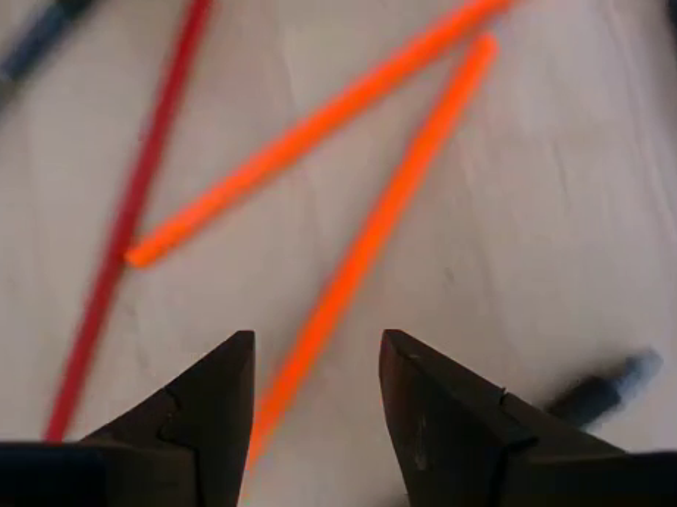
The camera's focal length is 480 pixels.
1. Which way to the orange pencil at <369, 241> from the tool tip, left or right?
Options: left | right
right
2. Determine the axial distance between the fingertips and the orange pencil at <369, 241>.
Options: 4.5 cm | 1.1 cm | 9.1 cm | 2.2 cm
4.5 cm
